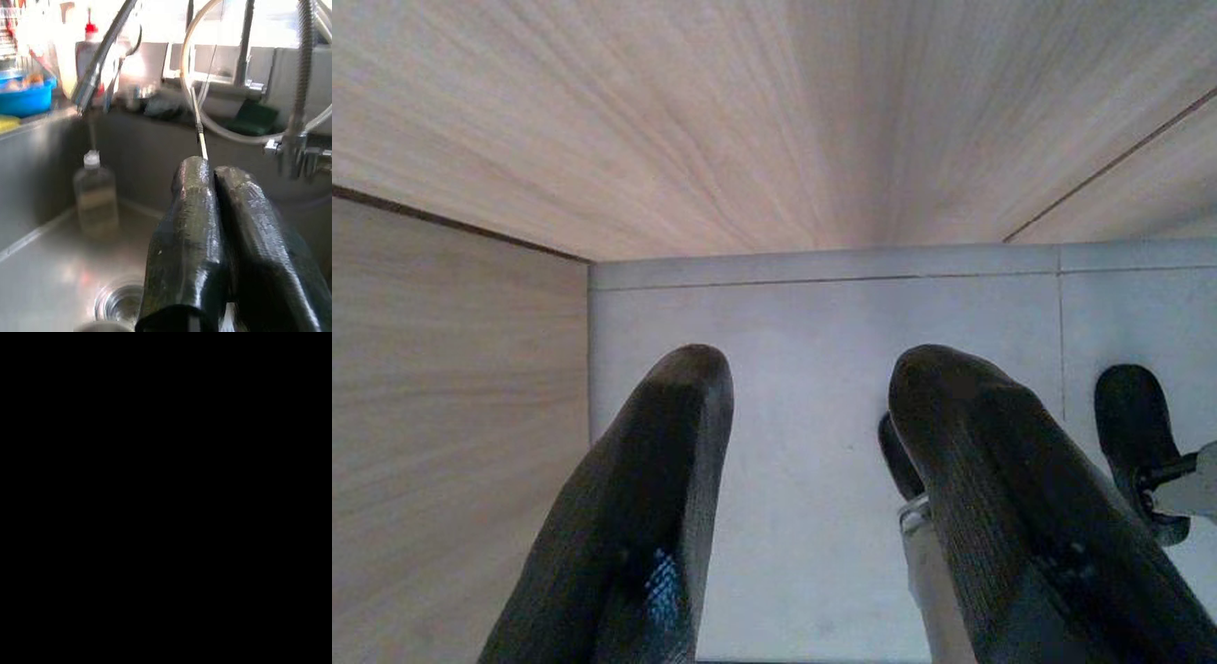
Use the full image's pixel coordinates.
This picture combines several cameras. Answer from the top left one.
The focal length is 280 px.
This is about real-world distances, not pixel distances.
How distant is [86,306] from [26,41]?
0.583 m

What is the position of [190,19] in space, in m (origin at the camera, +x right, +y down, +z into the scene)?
(0.040, -0.238, 0.438)

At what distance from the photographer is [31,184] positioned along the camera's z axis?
1.731 ft

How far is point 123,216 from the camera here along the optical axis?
0.628 m

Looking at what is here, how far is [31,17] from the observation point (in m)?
0.627

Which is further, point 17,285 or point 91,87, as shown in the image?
point 17,285

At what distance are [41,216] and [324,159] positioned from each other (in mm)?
519

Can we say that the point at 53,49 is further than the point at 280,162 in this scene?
Yes

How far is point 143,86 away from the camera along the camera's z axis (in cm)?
56.5

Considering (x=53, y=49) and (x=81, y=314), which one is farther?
(x=53, y=49)

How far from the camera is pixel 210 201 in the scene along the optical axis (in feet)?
0.219

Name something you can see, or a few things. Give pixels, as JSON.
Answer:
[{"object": "thin metal stick", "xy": [198, 131]}]

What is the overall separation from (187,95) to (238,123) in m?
0.097

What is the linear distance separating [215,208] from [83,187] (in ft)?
1.622

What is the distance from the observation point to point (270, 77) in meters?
0.420

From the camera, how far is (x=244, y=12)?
1.307 feet

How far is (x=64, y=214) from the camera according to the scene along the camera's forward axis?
61.5 cm

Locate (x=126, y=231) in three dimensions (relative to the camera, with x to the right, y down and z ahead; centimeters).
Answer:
(-8.5, 14.1, 58.9)
